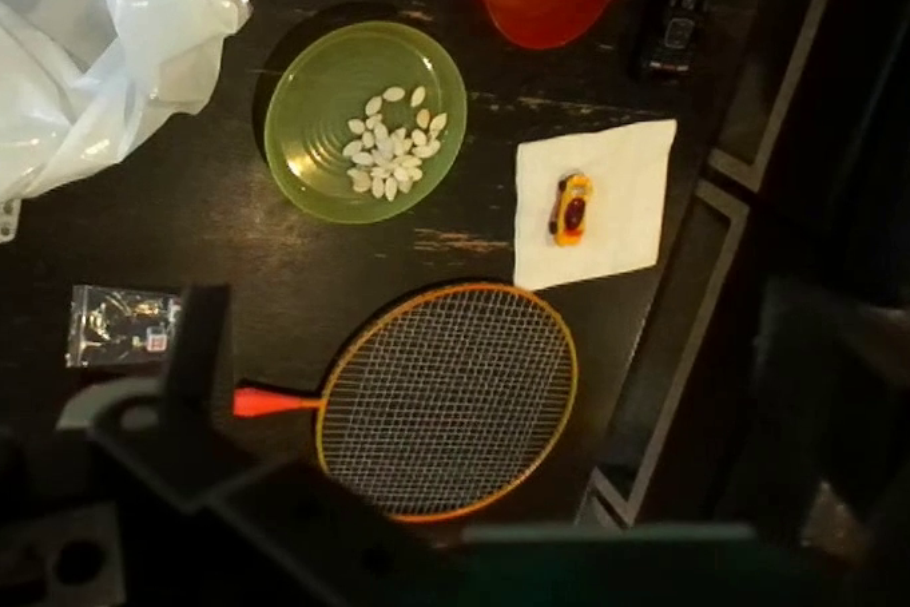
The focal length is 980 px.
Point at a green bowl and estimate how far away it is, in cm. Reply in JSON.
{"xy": [377, 56], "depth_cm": 84.3}
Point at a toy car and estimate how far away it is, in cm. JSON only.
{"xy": [572, 186], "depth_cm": 95.7}
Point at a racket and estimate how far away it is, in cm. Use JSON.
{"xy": [442, 404], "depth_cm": 103.0}
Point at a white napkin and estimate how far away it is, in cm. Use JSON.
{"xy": [620, 157], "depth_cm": 96.5}
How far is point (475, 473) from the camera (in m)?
1.083
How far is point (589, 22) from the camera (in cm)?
84.8
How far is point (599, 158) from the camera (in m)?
0.958
